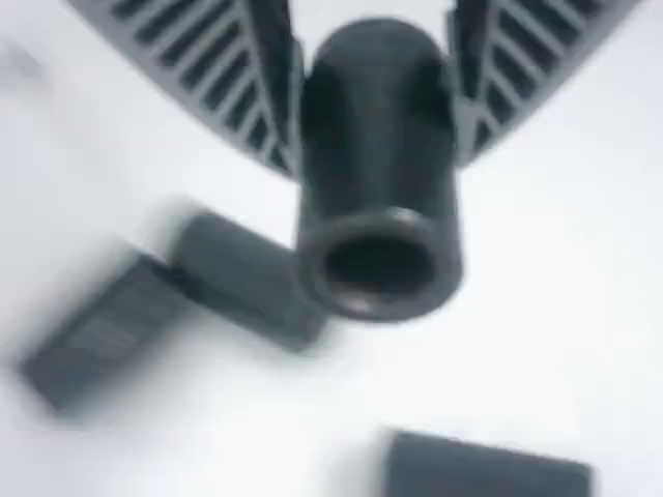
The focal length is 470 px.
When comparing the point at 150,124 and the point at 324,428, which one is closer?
the point at 150,124

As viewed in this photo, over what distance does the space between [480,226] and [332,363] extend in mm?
100

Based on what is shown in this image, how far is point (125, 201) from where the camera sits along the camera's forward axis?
19.8cm

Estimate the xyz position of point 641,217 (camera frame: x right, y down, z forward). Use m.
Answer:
(0.142, -0.010, 0.212)

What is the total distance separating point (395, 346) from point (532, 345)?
70mm

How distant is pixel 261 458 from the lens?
26.4 centimetres

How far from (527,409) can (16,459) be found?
27.4cm

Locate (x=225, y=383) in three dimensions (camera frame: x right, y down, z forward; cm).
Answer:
(-5.1, 7.3, 24.1)

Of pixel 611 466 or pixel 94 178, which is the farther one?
pixel 611 466

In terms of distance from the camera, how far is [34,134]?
0.608 feet

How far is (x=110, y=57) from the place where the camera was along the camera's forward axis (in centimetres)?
17.5

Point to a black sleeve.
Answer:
(378, 207)

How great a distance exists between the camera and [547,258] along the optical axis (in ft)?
0.715

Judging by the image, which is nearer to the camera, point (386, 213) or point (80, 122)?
point (386, 213)

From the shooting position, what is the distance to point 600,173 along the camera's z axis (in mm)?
202

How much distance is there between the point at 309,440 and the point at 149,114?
18.7 centimetres

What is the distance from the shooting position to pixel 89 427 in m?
0.248

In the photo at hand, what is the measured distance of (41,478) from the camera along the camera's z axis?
25.3 centimetres
